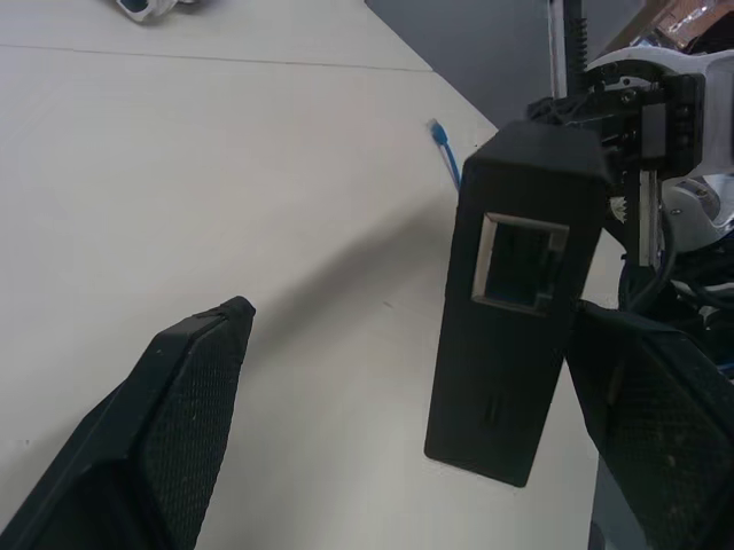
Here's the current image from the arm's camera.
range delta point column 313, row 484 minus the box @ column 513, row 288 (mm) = 90
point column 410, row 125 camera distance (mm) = 466
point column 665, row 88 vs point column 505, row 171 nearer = point column 505, row 171
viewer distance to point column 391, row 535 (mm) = 173
